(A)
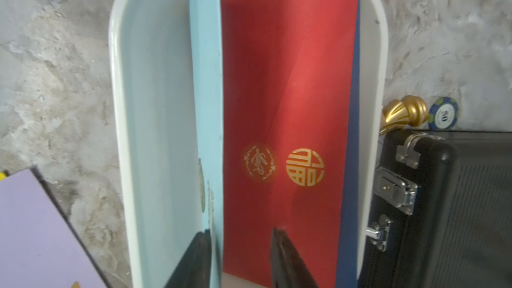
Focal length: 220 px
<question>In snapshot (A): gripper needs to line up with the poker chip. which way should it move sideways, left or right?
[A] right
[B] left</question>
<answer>[A]</answer>
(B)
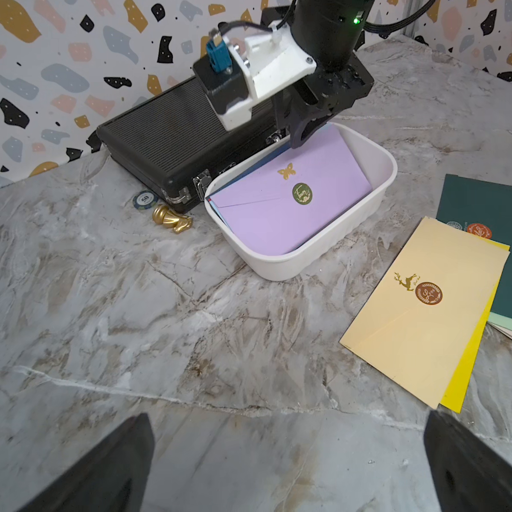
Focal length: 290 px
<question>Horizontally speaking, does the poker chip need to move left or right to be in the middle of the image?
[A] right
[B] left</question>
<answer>[A]</answer>
